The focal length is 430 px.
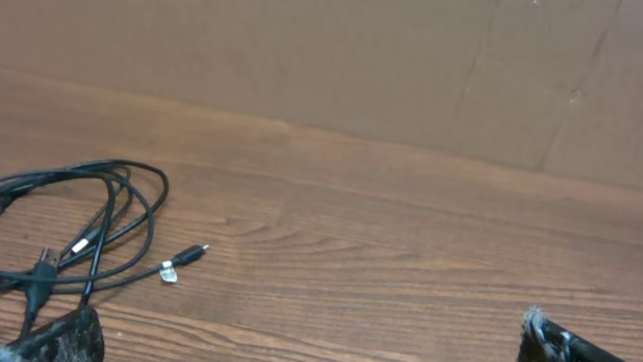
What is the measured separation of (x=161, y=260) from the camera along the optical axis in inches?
13.29

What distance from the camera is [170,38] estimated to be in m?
0.572

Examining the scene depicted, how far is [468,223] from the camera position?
1.526ft

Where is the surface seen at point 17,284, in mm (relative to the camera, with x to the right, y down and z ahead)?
(-208, 71, 288)

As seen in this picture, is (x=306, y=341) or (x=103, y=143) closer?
(x=306, y=341)

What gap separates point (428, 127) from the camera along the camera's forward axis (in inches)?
24.02

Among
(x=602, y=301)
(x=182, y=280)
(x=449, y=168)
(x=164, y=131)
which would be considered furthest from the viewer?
(x=449, y=168)

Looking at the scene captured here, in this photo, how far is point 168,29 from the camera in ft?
1.858

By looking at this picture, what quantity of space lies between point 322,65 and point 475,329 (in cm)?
38.2

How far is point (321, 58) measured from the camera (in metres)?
0.572

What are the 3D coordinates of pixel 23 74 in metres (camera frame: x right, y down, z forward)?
(-0.425, -0.151, 0.601)

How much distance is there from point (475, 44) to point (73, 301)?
522 mm

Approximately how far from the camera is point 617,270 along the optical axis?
438mm

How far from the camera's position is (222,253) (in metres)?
0.358

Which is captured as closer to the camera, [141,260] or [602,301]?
[141,260]

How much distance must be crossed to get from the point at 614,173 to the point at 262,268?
0.559 m

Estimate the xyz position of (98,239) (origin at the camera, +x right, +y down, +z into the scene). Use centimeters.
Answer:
(-16.6, 4.4, 31.6)

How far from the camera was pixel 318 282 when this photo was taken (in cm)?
34.8

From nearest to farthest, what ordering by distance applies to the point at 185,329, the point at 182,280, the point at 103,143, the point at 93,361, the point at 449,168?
the point at 93,361, the point at 185,329, the point at 182,280, the point at 103,143, the point at 449,168

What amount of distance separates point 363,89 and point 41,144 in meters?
0.392

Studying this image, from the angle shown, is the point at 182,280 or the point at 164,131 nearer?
the point at 182,280

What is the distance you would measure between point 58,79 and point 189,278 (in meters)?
0.451

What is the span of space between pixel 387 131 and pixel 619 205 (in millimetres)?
325
